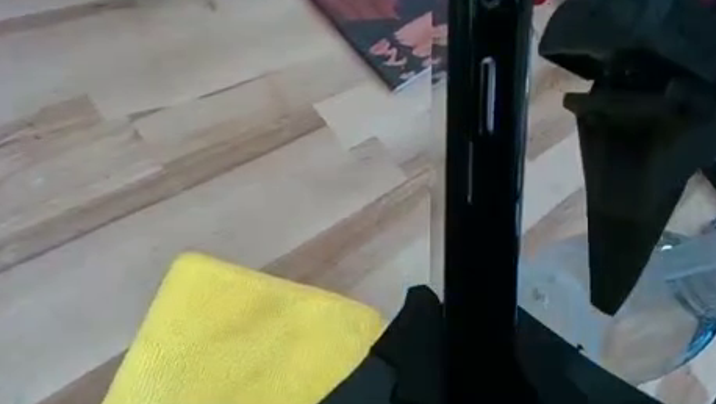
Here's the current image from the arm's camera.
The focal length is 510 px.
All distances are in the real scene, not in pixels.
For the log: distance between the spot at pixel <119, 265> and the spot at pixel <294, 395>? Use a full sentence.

In the real scene, the spot at pixel <119, 265> and the spot at pixel <294, 395> are separated by 5.2 inches, point to point.

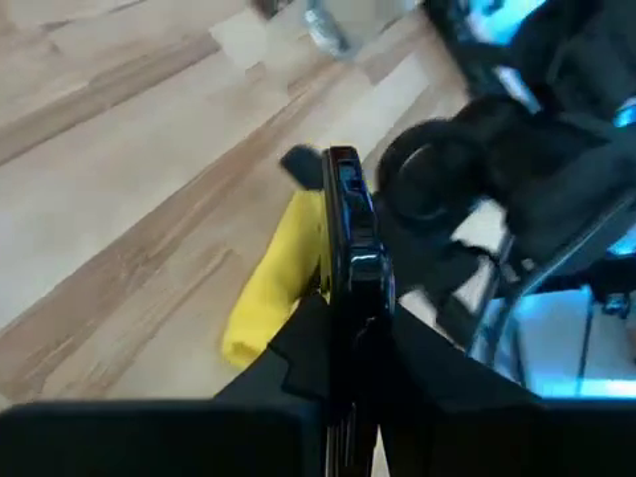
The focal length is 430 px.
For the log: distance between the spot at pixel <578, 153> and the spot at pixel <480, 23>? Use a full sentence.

In the real scene, the spot at pixel <578, 153> and the spot at pixel <480, 23> are separated by 21.9 inches, point to point.

